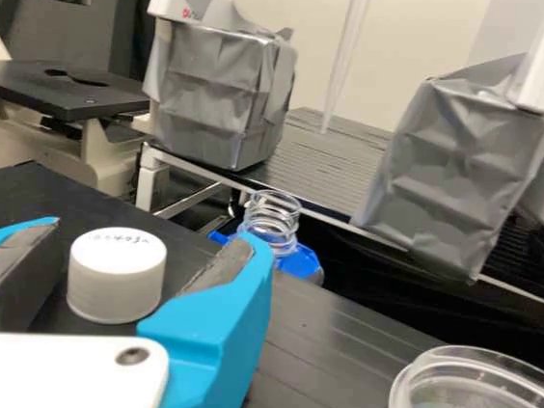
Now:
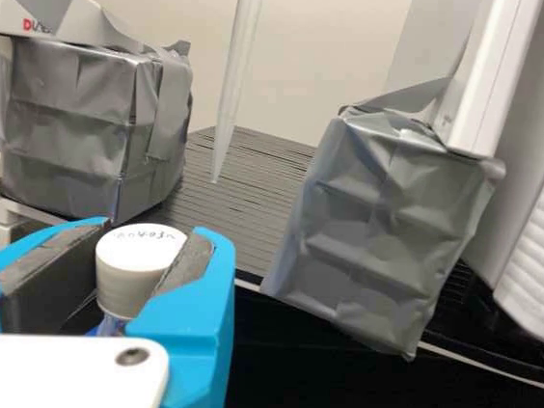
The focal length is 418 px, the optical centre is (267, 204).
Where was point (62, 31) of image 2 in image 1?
[205, 18]
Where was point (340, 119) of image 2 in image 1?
[429, 83]
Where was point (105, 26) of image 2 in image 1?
[233, 14]
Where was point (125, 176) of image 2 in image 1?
[248, 132]
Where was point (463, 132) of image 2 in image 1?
[530, 92]
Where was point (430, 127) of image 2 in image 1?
[503, 95]
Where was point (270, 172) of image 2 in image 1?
[348, 147]
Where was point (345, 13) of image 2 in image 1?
[426, 4]
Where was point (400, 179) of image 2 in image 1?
[475, 130]
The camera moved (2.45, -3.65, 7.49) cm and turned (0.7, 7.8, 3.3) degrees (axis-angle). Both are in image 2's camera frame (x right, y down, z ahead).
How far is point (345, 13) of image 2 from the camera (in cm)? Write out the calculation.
In image 1: (426, 4)
Lens distortion: small
Corrected for the turn = (426, 4) rotated by (-0.7, -7.8, -3.3) degrees = (352, 11)
Disparity in x = 352 - 345 = 7 px, too small to triangulate
Depth ≈ 74.7 cm
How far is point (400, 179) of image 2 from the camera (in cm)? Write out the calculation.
In image 1: (475, 130)
Lens distortion: small
Corrected for the turn = (475, 130) rotated by (-0.7, -7.8, -3.3) degrees = (404, 130)
Disparity in y = 130 - 179 = -49 px
Pixels from centre = 130 - 204 = -74 px
Depth = (focal length · move down - pixels from centre · move ahead) / disparity = (418 · (-3.65) - (-74) · 7.49) / (-49) = (-1525.7 - (-554.26)) / (-49) = -971.44 / (-49) = 19.8 cm
